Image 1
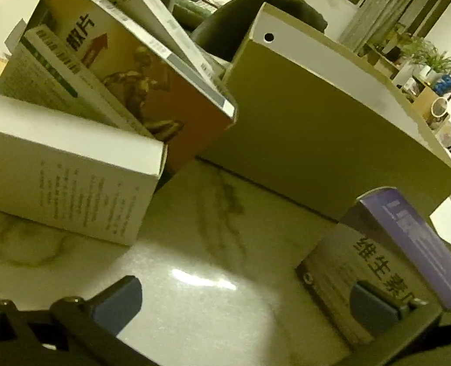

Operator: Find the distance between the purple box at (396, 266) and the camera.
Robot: Approx. 183 mm.
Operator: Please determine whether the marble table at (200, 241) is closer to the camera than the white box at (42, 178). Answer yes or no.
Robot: No.
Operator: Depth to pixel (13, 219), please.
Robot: Approx. 171 mm.
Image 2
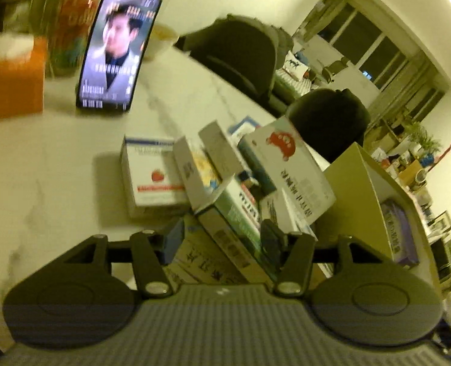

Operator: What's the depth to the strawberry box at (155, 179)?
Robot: Approx. 210 mm.
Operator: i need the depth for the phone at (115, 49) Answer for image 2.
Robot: Approx. 213 mm.
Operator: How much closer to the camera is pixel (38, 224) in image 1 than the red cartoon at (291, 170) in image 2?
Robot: 107 mm.
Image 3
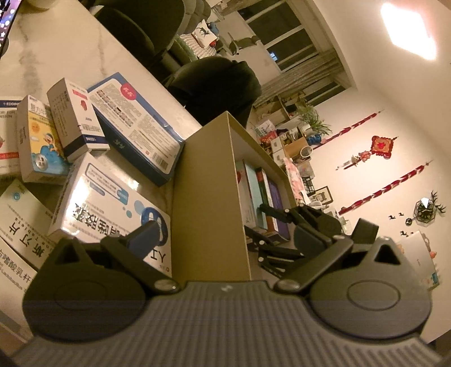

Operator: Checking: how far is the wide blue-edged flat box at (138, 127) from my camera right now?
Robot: Approx. 283 mm.
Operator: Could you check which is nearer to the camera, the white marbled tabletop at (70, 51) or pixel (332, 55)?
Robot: The white marbled tabletop at (70, 51).
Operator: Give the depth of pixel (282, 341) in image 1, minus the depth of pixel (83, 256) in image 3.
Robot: 137 mm.
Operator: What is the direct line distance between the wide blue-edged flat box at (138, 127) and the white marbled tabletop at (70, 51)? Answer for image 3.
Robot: Approx. 196 mm.
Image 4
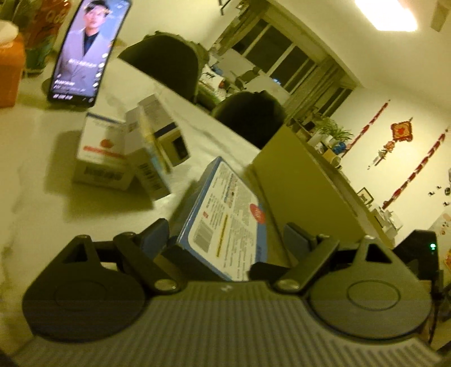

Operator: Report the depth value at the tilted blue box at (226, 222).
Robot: Approx. 205 mm.
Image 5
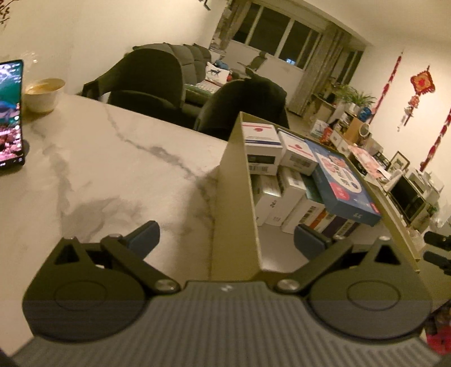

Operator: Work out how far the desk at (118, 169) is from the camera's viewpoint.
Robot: Approx. 294 mm.
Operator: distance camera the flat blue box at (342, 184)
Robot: Approx. 280 mm.
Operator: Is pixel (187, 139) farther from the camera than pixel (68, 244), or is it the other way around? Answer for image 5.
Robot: Pixel (187, 139).
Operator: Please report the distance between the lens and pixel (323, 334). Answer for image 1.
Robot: Approx. 219 mm.
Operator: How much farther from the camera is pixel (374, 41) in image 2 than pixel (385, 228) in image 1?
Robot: 3147 mm.
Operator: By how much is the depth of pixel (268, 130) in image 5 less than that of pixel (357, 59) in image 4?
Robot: 2740 mm.
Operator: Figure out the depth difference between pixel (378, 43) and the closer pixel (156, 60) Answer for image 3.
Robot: Approx. 1254 mm.
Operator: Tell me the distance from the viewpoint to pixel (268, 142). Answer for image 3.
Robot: Approx. 3904 mm.
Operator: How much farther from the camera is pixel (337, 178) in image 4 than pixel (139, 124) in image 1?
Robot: 329 mm.
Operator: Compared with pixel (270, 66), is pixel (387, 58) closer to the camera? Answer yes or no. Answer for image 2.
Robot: No.
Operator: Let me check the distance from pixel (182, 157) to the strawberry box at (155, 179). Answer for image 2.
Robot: Approx. 38 mm.
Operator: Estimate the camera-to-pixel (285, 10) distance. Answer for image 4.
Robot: Approx. 2848 mm.
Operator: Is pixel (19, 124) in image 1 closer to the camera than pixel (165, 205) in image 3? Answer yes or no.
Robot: Yes.
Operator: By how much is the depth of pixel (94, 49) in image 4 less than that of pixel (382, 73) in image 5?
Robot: 2322 mm.
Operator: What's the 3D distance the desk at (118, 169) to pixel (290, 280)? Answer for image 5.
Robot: Approx. 304 mm.
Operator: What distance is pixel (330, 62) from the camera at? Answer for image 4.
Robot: Approx. 4154 mm.
